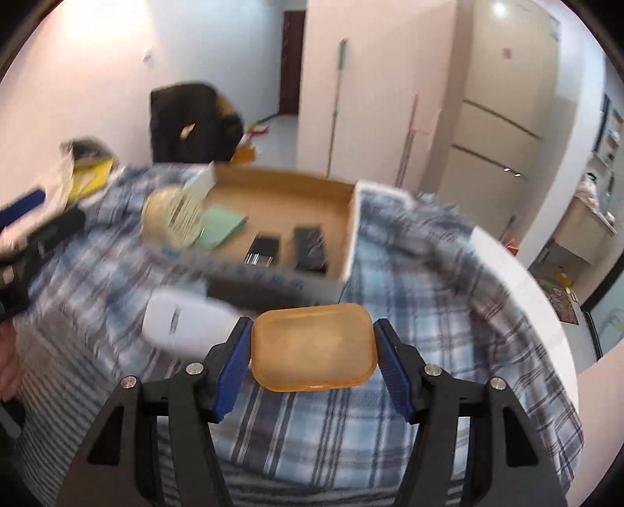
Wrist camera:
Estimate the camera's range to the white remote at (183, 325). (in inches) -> 5.3 in
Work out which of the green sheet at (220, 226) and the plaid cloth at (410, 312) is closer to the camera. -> The plaid cloth
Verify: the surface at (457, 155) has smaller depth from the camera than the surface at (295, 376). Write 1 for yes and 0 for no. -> 0
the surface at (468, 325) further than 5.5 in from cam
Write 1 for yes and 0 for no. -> 1
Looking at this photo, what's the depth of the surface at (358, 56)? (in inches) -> 42.6 in
